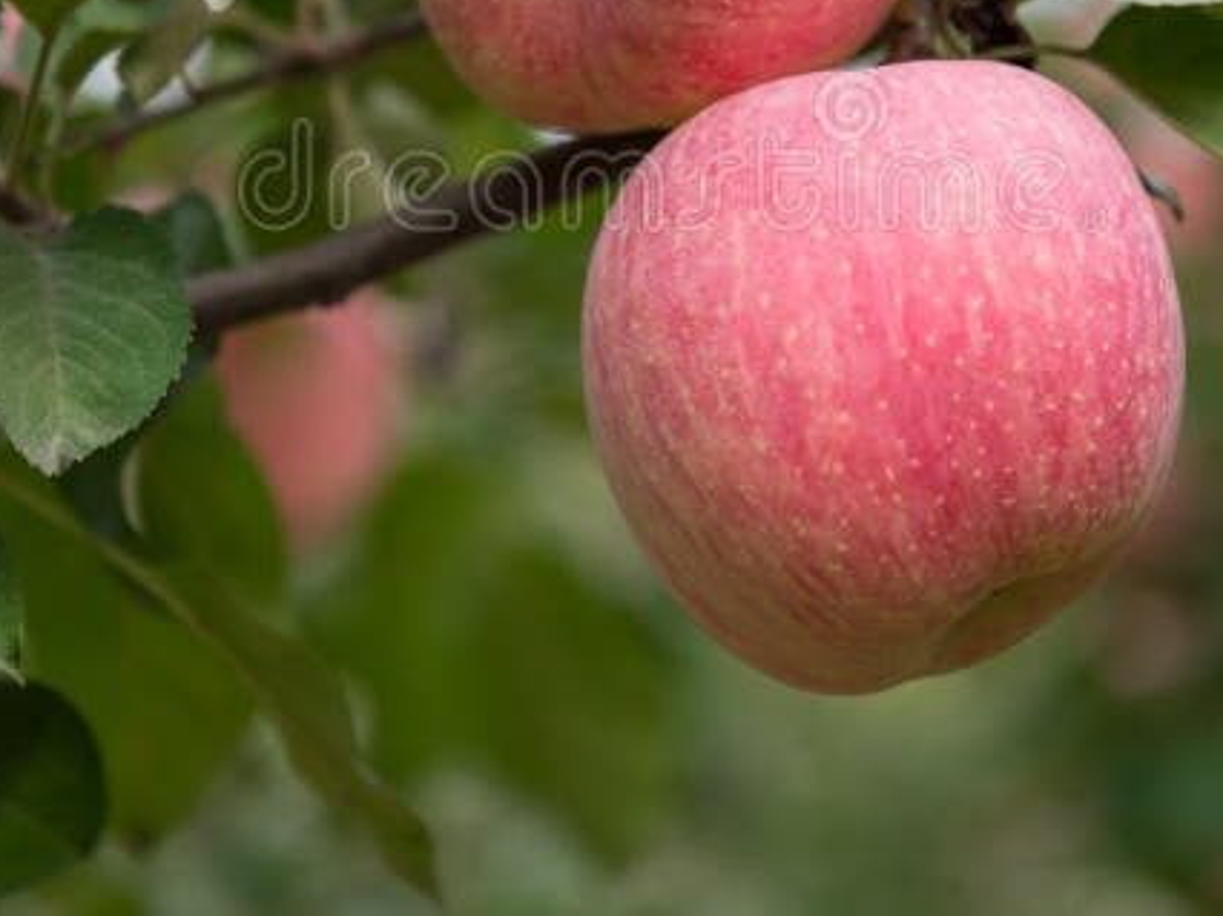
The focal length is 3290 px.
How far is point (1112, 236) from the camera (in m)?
0.411
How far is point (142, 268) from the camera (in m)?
0.424
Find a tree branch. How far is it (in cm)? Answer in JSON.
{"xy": [213, 305], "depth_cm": 47.1}
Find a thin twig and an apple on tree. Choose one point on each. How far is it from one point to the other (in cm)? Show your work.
Thin twig: pixel (254, 81), depth ≈ 53.2 cm
Apple on tree: pixel (882, 366), depth ≈ 39.8 cm
Difference across the image ≈ 10.0 cm
Depth difference = 53.2 - 39.8 = 13.4 cm
Straight-line distance = sqrt(difference across the image^2 + depth difference^2) = sqrt(10.0^2 + 13.4^2) = 16.7 cm
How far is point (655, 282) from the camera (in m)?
0.411
